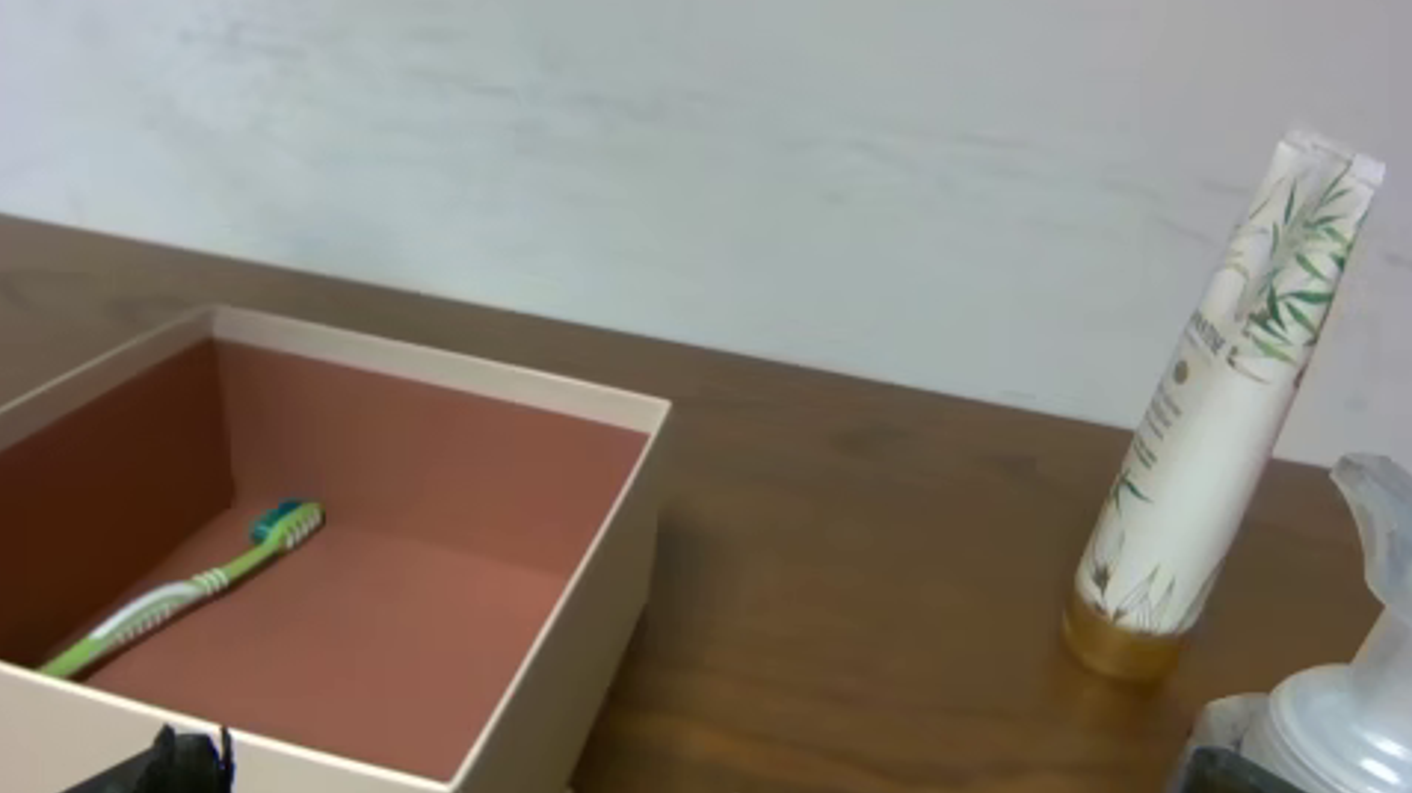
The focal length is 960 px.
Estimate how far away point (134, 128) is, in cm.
62.0
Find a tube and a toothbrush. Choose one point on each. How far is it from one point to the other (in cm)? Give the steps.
Tube: pixel (1173, 504), depth ≈ 34.0 cm
Toothbrush: pixel (294, 519), depth ≈ 39.2 cm
Offset in the image plane ≈ 33.4 cm
Depth offset = 39.2 - 34.0 = 5.2 cm
Distance = √(offset in the image plane² + depth offset²) = √(33.4² + 5.2²) = 33.8 cm
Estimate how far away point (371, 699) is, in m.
0.326
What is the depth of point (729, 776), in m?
0.318
